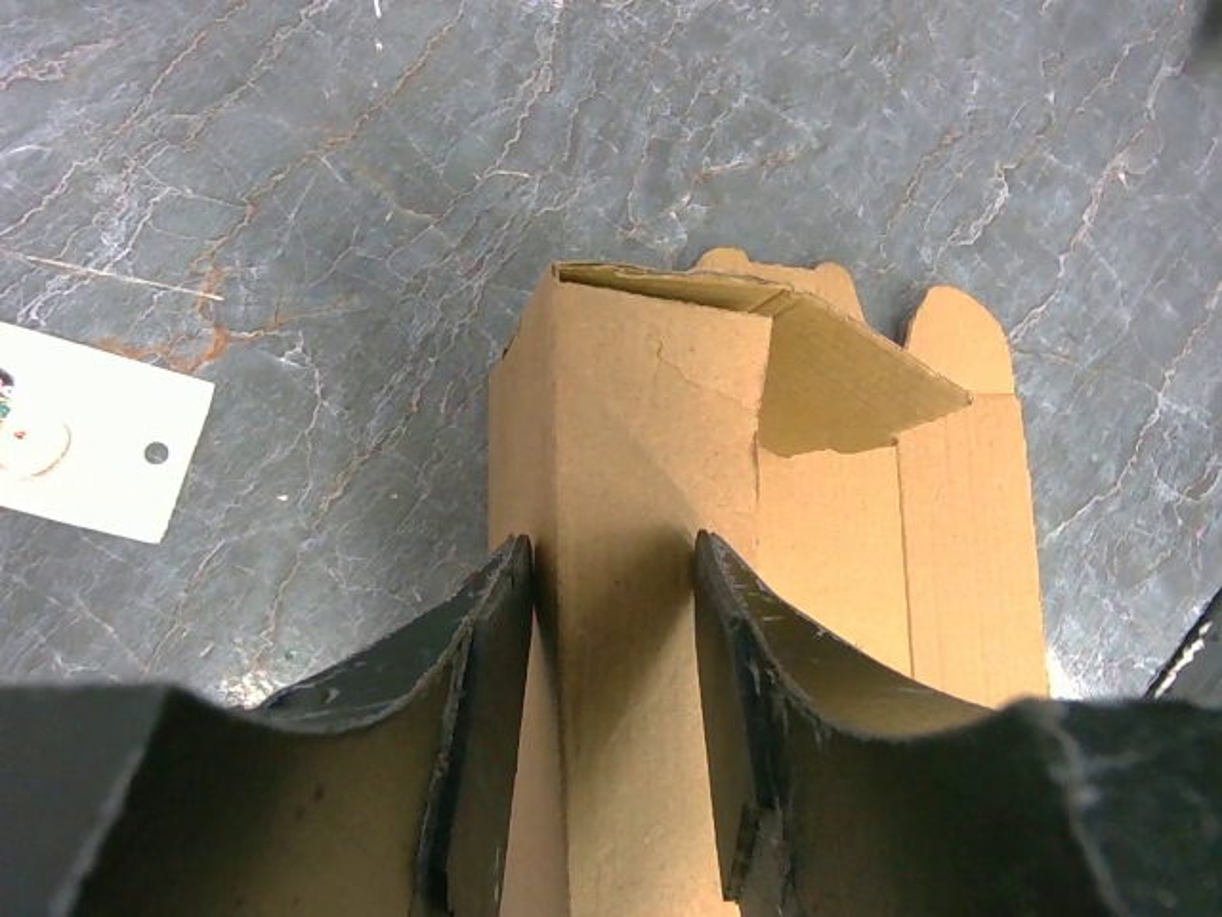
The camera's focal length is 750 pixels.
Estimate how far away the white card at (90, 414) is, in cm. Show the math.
Real size ≈ 4.4 cm
Opposite edges: (60, 520), (108, 353)
Size in pixels = √((108 - 60)² + (520 - 353)²) = 174 px
Distance from the camera = focal length × real size / size in pixels = 750 × 4.4 / 174 = 19.0 cm
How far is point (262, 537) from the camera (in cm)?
20.0
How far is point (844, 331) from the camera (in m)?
0.156
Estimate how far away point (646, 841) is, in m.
0.134
